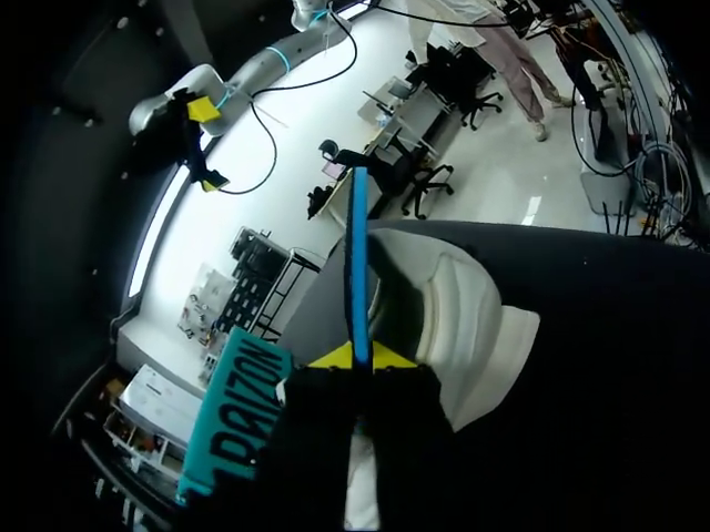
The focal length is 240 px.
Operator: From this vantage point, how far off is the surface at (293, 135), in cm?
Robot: Around 269.3 centimetres.
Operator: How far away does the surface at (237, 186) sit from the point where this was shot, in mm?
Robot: Around 2644 millimetres.
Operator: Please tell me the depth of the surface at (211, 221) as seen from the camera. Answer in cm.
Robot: Around 263.8 centimetres.
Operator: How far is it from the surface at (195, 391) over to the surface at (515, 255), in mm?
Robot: Around 3861 millimetres.
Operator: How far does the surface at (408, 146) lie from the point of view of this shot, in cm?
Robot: Around 256.7 centimetres.
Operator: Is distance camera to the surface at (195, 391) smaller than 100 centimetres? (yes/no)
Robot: No.
